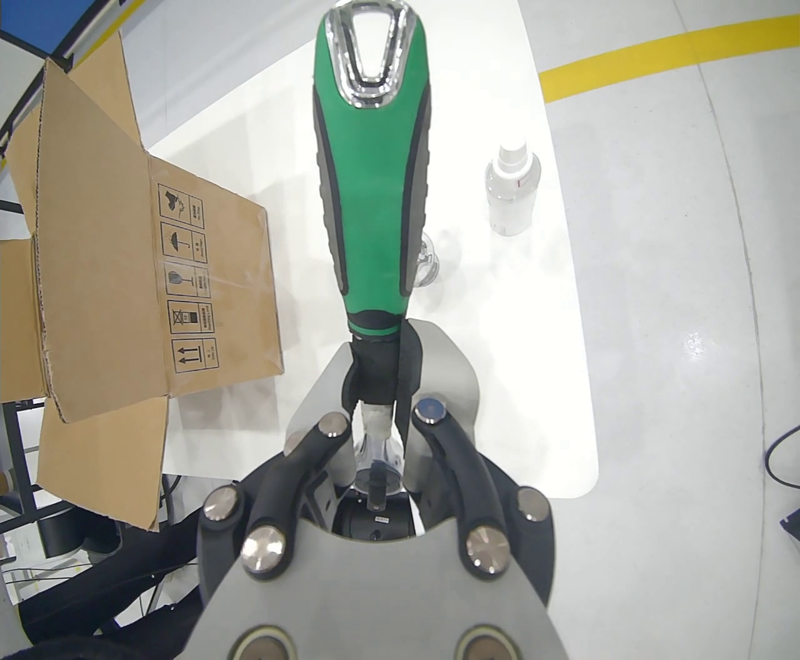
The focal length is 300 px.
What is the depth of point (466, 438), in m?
0.078
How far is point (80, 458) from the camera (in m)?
0.322
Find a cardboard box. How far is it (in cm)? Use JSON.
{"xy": [137, 294], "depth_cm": 25.6}
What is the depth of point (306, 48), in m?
0.382
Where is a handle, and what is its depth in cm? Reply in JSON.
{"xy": [370, 122], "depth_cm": 6.7}
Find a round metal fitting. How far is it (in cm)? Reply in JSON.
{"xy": [487, 544], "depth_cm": 5.5}
